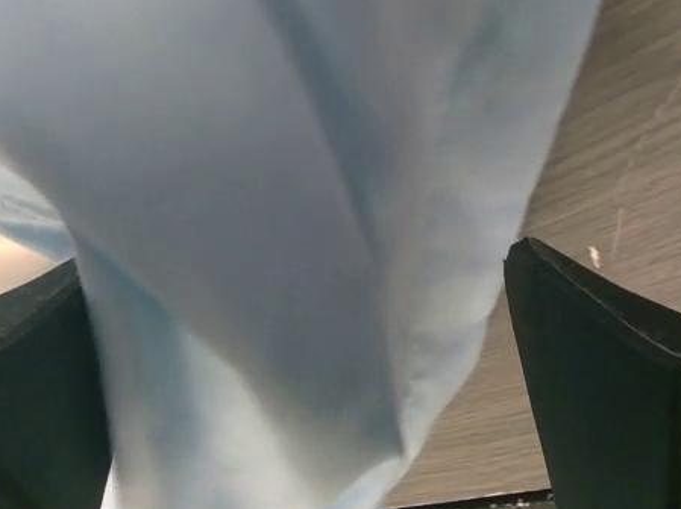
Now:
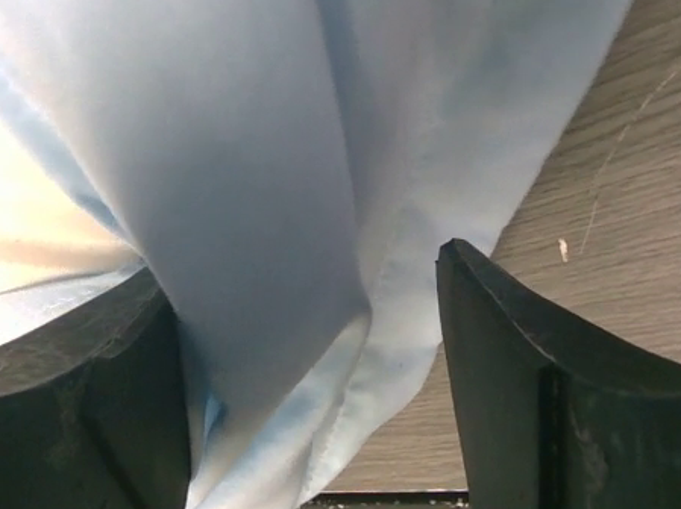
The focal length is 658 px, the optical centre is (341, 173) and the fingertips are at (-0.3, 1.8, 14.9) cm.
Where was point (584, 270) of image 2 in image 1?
[618, 273]
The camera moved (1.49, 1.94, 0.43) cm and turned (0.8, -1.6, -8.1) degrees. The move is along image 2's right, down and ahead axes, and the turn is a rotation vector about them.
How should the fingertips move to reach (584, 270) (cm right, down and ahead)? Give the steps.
Match in image 1: (618, 273)
Lens distortion: small
Without the rotation = (618, 273) rotated by (-0.8, 1.6, 8.1) degrees = (623, 324)
Disparity in y = 324 - 270 = 54 px
Pixels from centre = 324 - 173 = 151 px
Depth = (focal length * move down - pixels from centre * move ahead) / disparity = (658 * 1.94 - 151 * 0.43) / 54 = (1276.52 - 64.93) / 54 = 1211.59 / 54 = 22.4 cm
Right of the camera = (x - centre x) * depth / focal length = (584 - 341) * 22.4 / 658 = 8.3 cm
Down from the camera = (y - centre y) * depth / focal length = (270 - 173) * 22.4 / 658 = 3.3 cm
From the fingertips = (right, down, depth) - fingertips = (8.3, 3.3, 22.4) - (-0.3, 1.8, 14.9) = (8.6, 1.5, 7.5) cm
Is that point where the fingertips would close? no
